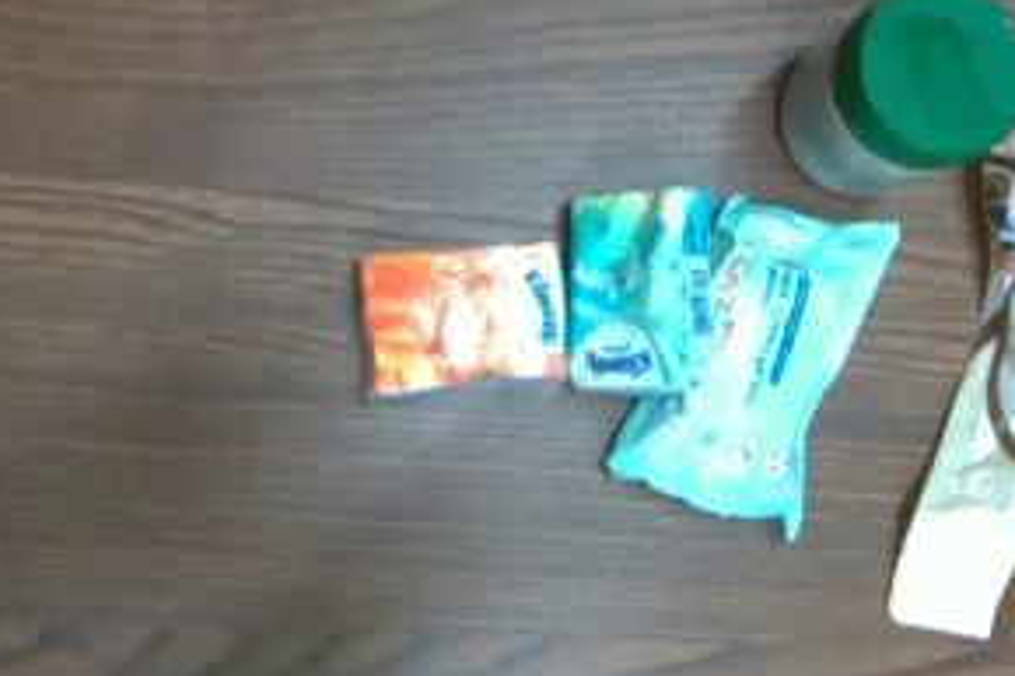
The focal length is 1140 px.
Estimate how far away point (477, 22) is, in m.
0.47
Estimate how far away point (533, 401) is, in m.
0.45
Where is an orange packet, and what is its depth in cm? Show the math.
Position in the image: (460, 306)
Opposite edges: (368, 325), (560, 308)
Size in pixels = sqrt((560 - 368)**2 + (325 - 308)**2) = 193 px
Actual size ~ 7.0 cm
Depth = focal length * actual size / size in pixels = 1140 * 7.0 / 193 = 41.3 cm
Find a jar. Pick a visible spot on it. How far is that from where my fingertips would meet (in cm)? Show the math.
Where the fingertips would meet: pixel (534, 604), depth ~ 9.5 cm
Jar: pixel (904, 96), depth ~ 39.7 cm
Forward = object depth - fingertip depth = 39.7 - 9.5 = 30.2 cm
Right of the fingertips ~ 12.6 cm
Down from the fingertips ~ -7.1 cm
Total distance = sqrt(forward**2 + right**2 + down**2) = sqrt(30.2**2 + 12.6**2 + (-7.1)**2) = 33.5 cm
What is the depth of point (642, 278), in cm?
41.5
